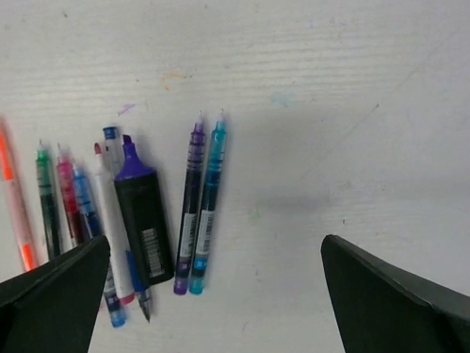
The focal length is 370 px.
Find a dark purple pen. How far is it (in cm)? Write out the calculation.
Pixel: (198, 138)
Edges: (180, 295), (201, 113)
Size in the image = sqrt((201 - 180)^2 + (295 - 113)^2) = 183 px
Actual size ≈ 12.1 cm
Depth = focal length * actual size / size in the image = 370 * 12.1 / 183 = 24.5 cm
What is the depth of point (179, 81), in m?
0.232
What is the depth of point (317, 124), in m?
0.223
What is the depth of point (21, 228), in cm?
26.3
